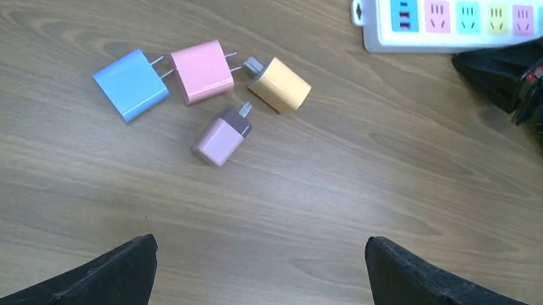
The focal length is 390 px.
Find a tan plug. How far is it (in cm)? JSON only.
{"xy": [276, 84], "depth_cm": 32.5}
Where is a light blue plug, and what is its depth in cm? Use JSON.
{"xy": [129, 82], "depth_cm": 29.7}
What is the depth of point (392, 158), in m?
0.422
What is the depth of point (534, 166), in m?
0.503
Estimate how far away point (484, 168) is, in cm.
47.2
